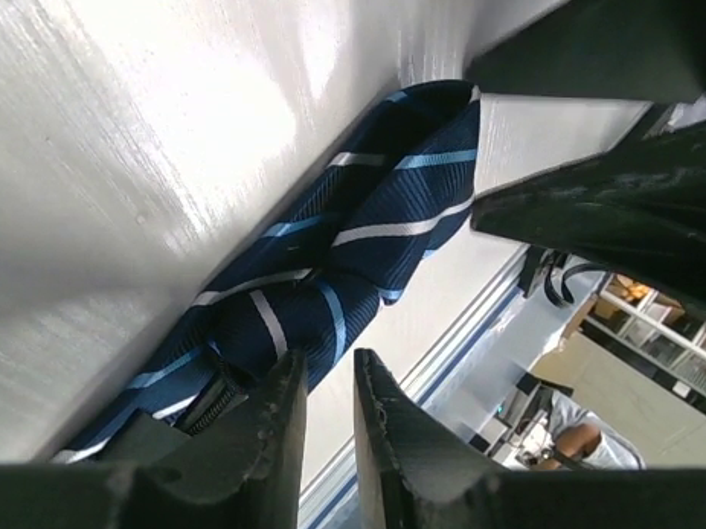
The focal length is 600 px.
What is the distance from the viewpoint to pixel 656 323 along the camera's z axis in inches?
151.75

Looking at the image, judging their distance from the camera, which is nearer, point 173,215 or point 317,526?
point 173,215

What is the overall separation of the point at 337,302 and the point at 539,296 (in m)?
0.433

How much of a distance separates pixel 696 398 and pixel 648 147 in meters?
4.385

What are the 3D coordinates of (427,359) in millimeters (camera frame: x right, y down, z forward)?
(45, 57, 358)

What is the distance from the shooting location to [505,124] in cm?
24.1

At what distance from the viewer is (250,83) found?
11.9 cm

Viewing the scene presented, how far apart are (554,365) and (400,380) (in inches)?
162.47

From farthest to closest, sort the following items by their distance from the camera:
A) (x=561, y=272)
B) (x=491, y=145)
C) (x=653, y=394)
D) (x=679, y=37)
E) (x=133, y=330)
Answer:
(x=653, y=394), (x=561, y=272), (x=491, y=145), (x=679, y=37), (x=133, y=330)

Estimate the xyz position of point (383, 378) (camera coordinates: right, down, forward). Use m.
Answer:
(0.006, 0.023, 0.119)

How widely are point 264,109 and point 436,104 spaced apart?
0.050 meters

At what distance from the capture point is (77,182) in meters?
0.099

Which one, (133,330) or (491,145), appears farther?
(491,145)

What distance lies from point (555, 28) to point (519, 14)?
1.16 inches

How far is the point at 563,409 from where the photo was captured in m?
2.457

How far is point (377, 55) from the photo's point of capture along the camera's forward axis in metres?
0.147

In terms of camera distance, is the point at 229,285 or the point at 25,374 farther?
the point at 229,285

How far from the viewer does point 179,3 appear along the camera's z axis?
9.6 cm

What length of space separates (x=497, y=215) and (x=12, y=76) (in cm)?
12.9

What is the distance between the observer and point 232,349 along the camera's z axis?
0.136 meters

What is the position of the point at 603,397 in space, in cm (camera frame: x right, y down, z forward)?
(171.0, 90.5, 404.9)

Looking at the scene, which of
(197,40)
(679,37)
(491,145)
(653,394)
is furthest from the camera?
(653,394)

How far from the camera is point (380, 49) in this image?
0.481 feet
